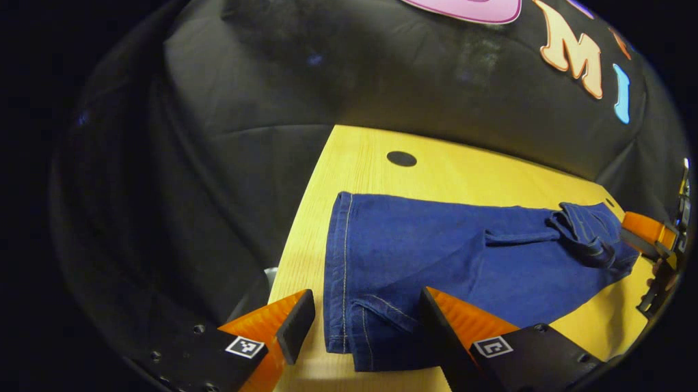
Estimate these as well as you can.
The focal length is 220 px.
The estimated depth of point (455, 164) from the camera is 40.1 cm.
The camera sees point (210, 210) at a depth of 54.7 cm.
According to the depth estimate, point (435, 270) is 19.0 cm from the camera.
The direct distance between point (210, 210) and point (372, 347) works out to 60.0 cm.
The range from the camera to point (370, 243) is 22.0 cm.
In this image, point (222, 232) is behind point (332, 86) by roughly 20.2 cm.
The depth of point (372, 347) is 12.7 cm.
